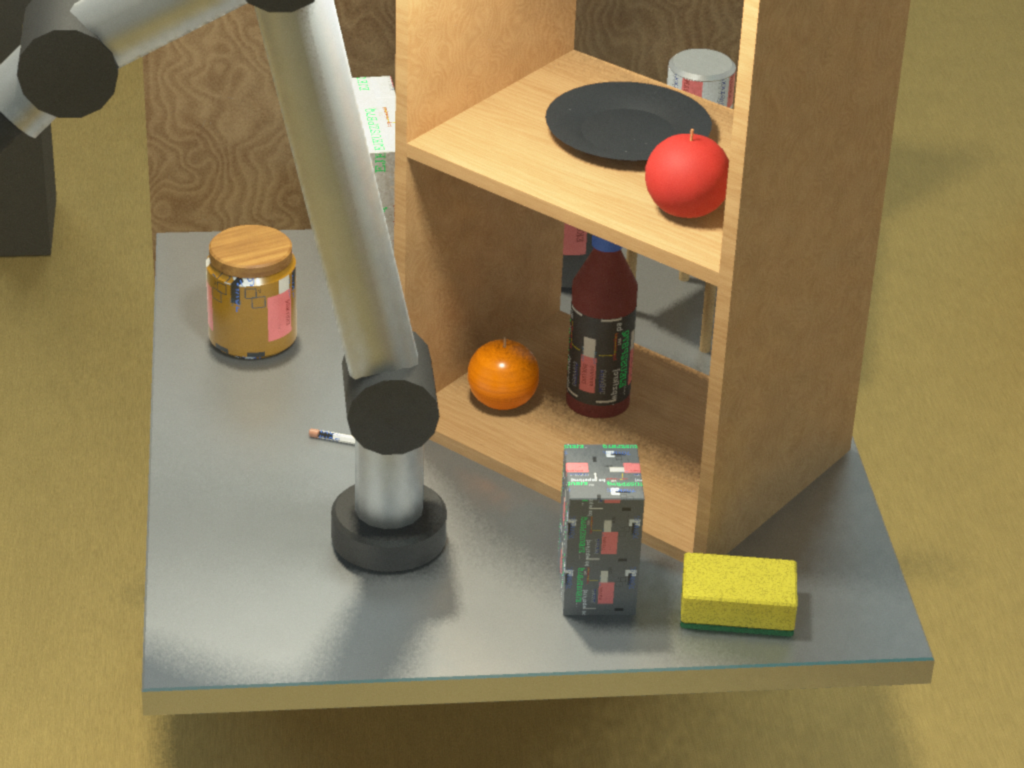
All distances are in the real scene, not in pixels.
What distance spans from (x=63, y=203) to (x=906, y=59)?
4.993 ft

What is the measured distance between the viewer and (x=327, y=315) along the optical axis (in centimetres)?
258.6

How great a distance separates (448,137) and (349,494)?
1.095ft

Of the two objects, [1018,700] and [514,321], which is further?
[1018,700]

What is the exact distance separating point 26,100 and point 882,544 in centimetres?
86.5

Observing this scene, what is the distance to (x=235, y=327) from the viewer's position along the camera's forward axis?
98.01 inches

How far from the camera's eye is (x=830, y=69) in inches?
81.96

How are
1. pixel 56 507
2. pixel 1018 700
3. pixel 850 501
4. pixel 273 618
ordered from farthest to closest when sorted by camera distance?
pixel 56 507, pixel 1018 700, pixel 850 501, pixel 273 618

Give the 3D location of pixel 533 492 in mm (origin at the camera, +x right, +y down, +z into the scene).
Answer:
(20, 101, 2345)

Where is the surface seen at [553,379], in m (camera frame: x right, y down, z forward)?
(0.041, -0.004, 2.479)

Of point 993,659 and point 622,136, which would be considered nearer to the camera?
point 622,136

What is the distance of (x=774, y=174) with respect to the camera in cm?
207.1

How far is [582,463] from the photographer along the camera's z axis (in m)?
2.168

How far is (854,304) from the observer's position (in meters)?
2.299

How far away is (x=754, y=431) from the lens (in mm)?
2227

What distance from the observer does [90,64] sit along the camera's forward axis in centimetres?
199.2

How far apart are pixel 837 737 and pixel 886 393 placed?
2.441 feet

